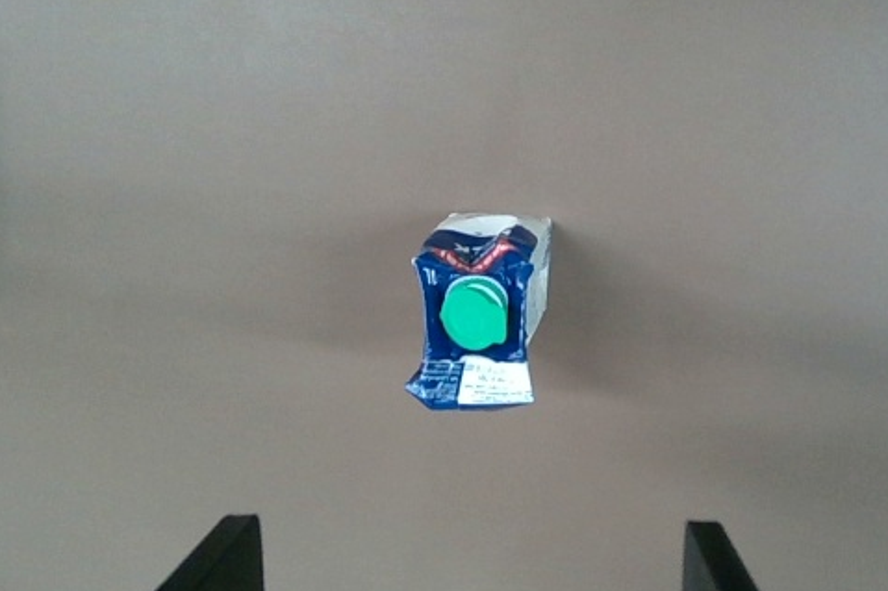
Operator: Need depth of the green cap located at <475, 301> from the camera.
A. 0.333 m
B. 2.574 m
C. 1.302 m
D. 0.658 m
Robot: A
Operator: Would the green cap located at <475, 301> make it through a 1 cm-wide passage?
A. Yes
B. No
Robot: B
